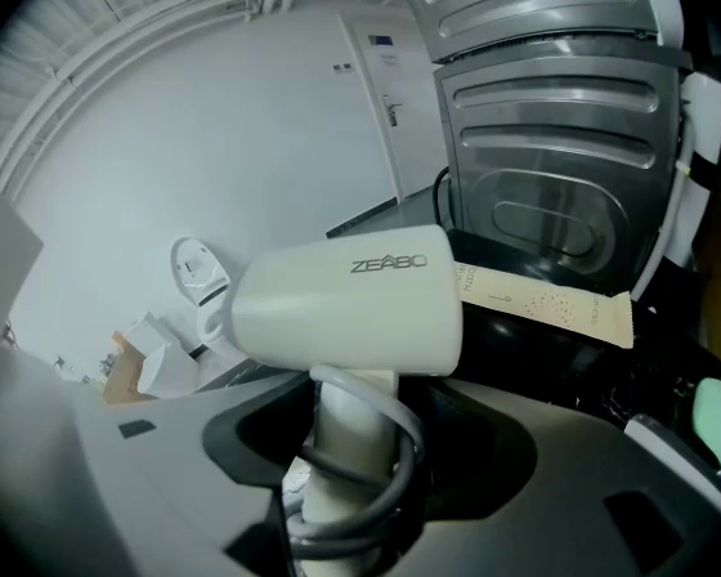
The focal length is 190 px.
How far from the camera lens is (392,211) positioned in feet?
6.495

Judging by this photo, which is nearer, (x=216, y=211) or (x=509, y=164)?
(x=509, y=164)

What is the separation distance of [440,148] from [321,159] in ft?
5.110

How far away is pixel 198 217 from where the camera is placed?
4.167 ft

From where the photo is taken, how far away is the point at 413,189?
6.920 ft

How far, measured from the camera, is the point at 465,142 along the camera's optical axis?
0.374 meters

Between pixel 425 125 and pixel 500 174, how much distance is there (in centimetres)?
218.0

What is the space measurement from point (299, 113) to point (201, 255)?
143.6 cm

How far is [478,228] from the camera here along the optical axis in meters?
0.506

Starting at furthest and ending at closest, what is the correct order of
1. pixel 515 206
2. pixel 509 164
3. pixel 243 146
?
1. pixel 243 146
2. pixel 515 206
3. pixel 509 164

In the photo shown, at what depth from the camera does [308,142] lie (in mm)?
1410

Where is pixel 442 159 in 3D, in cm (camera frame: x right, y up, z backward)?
(104.0, 165.3, -208.1)

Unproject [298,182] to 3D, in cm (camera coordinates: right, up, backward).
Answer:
(-55.2, 92.8, -153.3)

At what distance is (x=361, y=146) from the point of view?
63.70 inches

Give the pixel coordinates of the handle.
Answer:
(344, 463)

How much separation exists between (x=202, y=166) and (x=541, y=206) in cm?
198.7

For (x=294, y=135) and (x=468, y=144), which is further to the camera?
(x=294, y=135)

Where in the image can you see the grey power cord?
(403, 474)

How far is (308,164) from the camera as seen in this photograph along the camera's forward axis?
4.925ft
